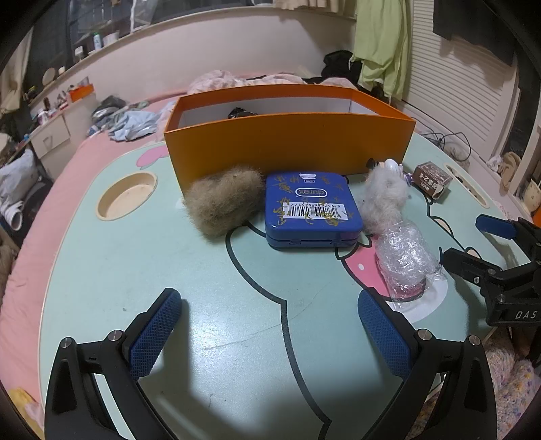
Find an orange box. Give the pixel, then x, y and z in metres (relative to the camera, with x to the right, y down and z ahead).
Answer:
(291, 134), at (0.015, -0.069, 0.140)

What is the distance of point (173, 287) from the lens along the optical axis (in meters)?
0.115

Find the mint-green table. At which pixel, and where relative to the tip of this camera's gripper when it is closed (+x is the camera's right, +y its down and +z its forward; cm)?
(135, 278), offset (-9.1, -0.2, -1.2)

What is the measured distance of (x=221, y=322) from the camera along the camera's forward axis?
0.102 m

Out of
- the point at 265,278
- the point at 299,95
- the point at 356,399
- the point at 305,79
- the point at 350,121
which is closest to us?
the point at 356,399

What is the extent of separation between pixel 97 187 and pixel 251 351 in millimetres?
260

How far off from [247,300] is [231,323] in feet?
0.052

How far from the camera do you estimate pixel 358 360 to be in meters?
0.085

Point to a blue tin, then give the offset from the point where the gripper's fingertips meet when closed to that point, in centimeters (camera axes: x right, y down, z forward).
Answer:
(311, 208), offset (2.6, -4.8, -0.2)

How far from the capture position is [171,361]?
8.5 centimetres

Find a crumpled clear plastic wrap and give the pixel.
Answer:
[406,261]

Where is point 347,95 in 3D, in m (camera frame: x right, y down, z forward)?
(0.110, -0.190, 0.236)

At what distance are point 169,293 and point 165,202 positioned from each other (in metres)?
0.100

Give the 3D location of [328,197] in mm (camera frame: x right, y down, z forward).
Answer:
(40, -21, 136)

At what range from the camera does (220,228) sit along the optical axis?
134 millimetres

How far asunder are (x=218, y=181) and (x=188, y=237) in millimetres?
45

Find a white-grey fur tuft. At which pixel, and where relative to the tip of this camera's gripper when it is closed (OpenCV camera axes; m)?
[384,200], offset (0.074, -0.054, -0.011)

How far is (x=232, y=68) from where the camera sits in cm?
101.7

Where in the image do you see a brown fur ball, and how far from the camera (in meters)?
(221, 200), 0.126 meters

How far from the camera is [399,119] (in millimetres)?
148

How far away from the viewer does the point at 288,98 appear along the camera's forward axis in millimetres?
226

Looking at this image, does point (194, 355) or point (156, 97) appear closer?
point (194, 355)

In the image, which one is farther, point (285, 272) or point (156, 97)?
point (156, 97)
